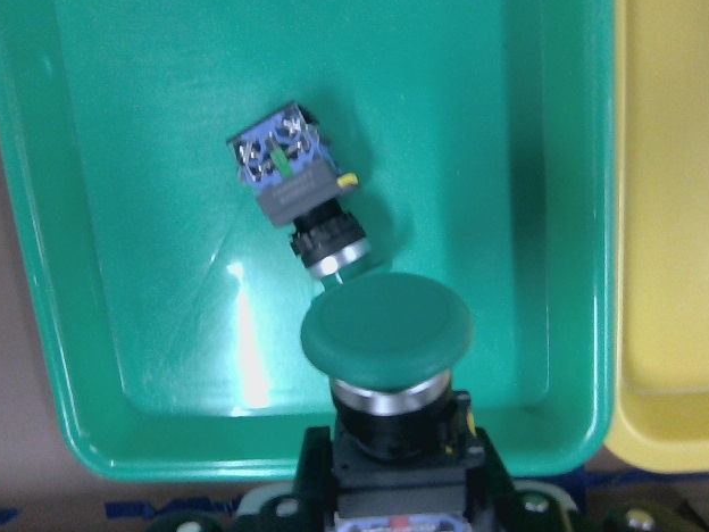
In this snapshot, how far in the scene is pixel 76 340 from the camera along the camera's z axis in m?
0.247

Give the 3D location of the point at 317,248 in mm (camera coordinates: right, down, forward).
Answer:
(-15, -7, 211)

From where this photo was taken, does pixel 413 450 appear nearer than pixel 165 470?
Yes

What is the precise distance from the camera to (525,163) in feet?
0.754

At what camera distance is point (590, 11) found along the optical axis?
0.192 meters

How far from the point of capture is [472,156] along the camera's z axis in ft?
0.760

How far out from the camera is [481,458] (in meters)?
0.134

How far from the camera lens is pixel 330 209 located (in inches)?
8.37

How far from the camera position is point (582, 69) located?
199mm

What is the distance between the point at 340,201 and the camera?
0.241m

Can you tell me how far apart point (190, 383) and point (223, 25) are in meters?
0.169

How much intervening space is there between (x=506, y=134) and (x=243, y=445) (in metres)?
0.187

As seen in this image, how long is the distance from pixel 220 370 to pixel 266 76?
14.1cm

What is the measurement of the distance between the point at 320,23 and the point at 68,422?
216mm

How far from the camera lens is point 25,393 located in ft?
0.909

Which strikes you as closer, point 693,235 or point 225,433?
point 693,235

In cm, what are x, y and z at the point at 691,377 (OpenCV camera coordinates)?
(15.9, 5.3, 24.7)

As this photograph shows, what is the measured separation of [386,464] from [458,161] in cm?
14.3

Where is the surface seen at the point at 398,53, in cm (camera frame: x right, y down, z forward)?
(1.9, -9.0, 22.6)

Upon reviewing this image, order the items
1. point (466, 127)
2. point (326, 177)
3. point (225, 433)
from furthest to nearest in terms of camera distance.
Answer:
point (225, 433)
point (466, 127)
point (326, 177)

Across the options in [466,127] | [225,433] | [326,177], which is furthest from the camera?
[225,433]

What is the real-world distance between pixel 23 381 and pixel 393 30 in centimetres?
25.4
